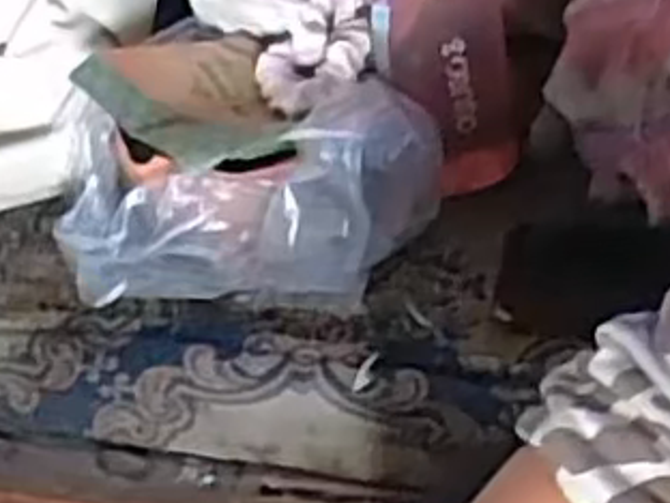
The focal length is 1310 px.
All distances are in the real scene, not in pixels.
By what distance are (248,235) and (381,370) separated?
0.310 feet

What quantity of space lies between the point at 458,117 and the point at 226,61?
0.132 m

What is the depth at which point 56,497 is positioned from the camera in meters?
0.685

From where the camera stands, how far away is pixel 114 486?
2.230 ft

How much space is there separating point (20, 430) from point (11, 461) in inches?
0.78

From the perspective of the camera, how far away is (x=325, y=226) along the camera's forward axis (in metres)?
0.620

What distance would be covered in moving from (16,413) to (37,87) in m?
0.174

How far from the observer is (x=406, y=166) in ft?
2.154

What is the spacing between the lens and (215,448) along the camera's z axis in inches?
26.64

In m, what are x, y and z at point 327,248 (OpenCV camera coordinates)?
(-0.003, -0.002, 0.627)

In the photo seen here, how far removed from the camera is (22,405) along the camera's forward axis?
69.6 cm

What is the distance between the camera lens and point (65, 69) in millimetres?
708

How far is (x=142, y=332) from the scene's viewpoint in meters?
0.679

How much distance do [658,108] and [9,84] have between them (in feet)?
1.161

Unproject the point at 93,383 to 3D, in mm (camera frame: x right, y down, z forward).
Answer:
(-123, 67, 680)

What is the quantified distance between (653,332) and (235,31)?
411mm

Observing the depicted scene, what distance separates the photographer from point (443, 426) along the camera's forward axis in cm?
64.1

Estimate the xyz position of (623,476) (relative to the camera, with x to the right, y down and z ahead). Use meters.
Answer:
(0.081, 0.063, 0.369)
